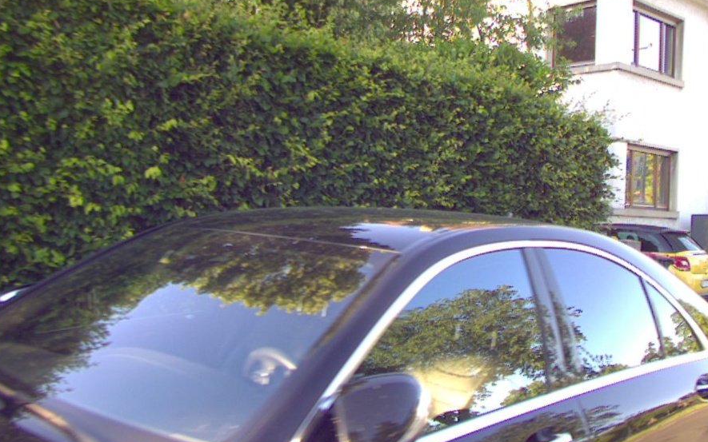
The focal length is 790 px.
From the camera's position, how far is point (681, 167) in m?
19.1

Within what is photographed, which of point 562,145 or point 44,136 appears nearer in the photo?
point 44,136

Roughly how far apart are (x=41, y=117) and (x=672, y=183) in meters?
17.0

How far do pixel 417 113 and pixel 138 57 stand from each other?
308 centimetres

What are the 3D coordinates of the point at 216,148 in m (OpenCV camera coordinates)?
(-1.10, -0.56, 6.25)

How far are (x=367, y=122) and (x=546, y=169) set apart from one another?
2.77 m

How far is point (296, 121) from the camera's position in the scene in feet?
22.4

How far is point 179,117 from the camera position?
231 inches

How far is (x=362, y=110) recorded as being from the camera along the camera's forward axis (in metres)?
7.36

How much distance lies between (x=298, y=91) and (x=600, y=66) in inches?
473

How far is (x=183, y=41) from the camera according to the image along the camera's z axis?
5981mm

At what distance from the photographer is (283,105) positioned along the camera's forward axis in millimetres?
6825

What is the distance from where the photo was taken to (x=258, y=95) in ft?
21.5

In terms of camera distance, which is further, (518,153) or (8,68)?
(518,153)

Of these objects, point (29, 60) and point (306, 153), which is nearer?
point (29, 60)

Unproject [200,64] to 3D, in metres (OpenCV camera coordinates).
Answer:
(-1.19, -1.16, 6.10)

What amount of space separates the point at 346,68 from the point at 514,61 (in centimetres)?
432

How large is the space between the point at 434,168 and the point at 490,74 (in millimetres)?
2544

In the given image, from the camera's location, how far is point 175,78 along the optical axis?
584 cm

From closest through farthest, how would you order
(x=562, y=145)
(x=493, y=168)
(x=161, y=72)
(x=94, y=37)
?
1. (x=94, y=37)
2. (x=161, y=72)
3. (x=493, y=168)
4. (x=562, y=145)

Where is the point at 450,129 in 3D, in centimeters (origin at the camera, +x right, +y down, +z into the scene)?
(98, -91, 820)

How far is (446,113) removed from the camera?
26.7ft

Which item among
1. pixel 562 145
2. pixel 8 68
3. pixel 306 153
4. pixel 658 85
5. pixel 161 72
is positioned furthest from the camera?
pixel 658 85
